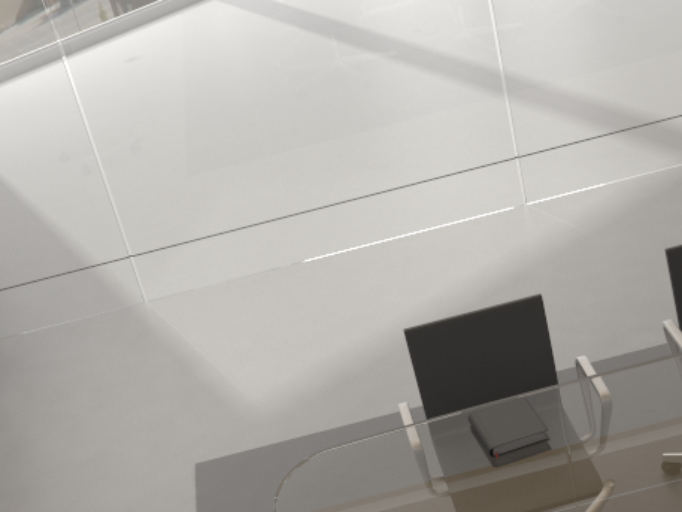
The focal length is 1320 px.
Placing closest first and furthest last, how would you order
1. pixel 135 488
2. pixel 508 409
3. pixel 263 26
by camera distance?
pixel 508 409
pixel 135 488
pixel 263 26

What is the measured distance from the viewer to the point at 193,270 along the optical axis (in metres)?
6.31

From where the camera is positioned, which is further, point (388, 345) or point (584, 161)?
point (584, 161)

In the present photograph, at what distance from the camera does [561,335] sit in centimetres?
523

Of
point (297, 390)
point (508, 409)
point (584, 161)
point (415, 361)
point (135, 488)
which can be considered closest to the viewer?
point (508, 409)

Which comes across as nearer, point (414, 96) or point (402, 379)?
point (402, 379)

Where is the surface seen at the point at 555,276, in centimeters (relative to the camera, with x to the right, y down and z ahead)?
(92, 9, 566)

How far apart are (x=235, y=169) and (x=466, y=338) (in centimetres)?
245

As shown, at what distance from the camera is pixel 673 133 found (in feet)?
20.7

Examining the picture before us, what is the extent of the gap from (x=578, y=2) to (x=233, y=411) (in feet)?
7.90

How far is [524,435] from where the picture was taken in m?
3.36

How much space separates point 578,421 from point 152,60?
10.2 ft

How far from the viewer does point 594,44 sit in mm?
6067

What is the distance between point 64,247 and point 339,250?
1.29 m

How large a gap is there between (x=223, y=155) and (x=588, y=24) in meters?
1.76

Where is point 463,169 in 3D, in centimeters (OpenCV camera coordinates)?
(58, -40, 625)

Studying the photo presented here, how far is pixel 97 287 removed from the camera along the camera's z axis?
6288mm

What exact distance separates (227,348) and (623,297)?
1.70 metres

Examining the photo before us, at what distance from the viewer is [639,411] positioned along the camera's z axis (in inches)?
134

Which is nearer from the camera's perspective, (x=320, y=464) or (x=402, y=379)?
(x=320, y=464)

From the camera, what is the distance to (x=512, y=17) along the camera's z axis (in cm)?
597

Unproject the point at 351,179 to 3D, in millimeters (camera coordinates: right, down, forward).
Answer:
(49, -353, 6209)

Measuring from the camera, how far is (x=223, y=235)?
625 centimetres
